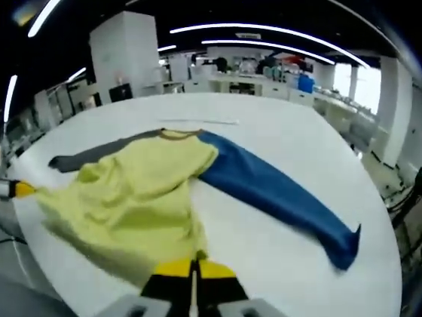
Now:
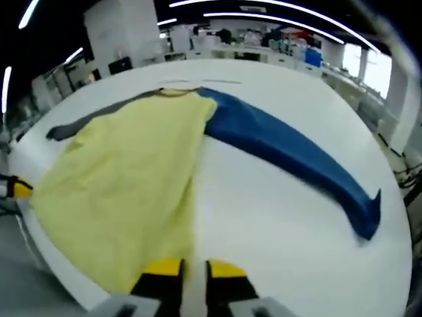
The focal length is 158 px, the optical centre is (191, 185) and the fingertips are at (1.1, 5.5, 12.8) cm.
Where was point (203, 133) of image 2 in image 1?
[200, 178]
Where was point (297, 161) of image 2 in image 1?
[281, 205]
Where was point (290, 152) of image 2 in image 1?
[276, 197]
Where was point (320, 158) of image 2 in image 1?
[303, 199]
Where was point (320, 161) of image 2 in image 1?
[304, 203]
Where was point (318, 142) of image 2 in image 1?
[304, 184]
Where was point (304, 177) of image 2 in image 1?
[288, 221]
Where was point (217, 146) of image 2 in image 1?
[212, 192]
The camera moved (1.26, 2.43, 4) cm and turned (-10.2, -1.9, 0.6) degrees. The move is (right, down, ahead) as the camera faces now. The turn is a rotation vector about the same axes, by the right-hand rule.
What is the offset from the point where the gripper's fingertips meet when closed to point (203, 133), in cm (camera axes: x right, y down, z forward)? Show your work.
Match in image 1: (200, 178)
Lens distortion: too large to triangulate
Depth ≈ 21.7 cm
Right of the camera ≈ 1.6 cm
Down from the camera ≈ -7.5 cm
From the fingertips = (right, down, depth) − fingertips = (1.6, -7.5, 21.7) − (1.1, 5.5, 12.8) = (0.5, -13.0, 8.9) cm
Would closing now pinch that exact spot? no
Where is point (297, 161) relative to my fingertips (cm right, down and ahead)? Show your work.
Match in image 1: (281, 205)
Lens distortion: too large to triangulate
Depth ≈ 16.3 cm
Right of the camera ≈ 13.1 cm
Down from the camera ≈ -3.1 cm
From the fingertips = (right, down, depth) − fingertips = (13.1, -3.1, 16.3) − (1.1, 5.5, 12.8) = (12.0, -8.6, 3.5) cm
Would closing now pinch that exact spot? no
